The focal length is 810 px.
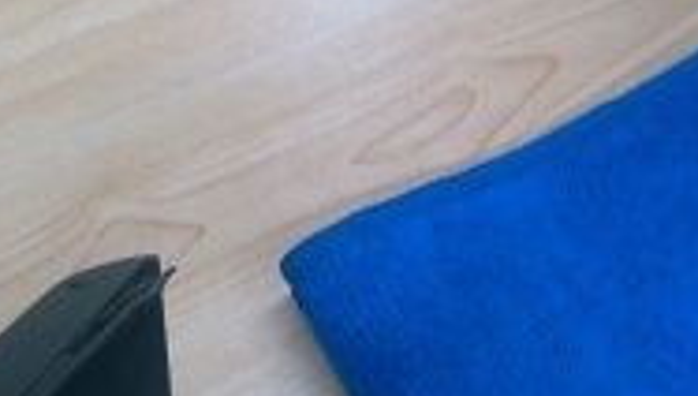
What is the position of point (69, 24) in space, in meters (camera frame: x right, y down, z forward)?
(-0.068, -0.042, 0.204)

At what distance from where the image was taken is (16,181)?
179 millimetres

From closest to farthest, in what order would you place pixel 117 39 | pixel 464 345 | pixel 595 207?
1. pixel 464 345
2. pixel 595 207
3. pixel 117 39

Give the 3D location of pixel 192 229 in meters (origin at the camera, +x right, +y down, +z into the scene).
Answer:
(-0.033, 0.007, 0.175)

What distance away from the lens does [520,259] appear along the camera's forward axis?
16.6cm

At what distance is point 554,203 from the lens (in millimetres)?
174

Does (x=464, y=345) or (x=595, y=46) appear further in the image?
(x=595, y=46)

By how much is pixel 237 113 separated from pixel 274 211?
2.8cm

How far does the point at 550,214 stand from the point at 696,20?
0.09m

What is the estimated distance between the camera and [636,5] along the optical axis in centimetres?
22.0

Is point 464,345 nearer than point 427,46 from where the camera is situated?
Yes

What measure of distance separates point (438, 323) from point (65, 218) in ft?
0.27

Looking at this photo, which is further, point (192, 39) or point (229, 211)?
point (192, 39)

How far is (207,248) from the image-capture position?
173 mm

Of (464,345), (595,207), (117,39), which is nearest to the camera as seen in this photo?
(464,345)

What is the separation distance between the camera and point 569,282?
0.542 feet

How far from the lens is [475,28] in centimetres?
21.2

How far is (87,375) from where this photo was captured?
0.08 m

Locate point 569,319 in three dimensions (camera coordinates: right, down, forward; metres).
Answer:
(0.045, 0.025, 0.161)

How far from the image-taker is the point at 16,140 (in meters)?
0.18

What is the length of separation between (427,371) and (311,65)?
8.6cm

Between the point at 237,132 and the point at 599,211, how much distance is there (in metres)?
0.08
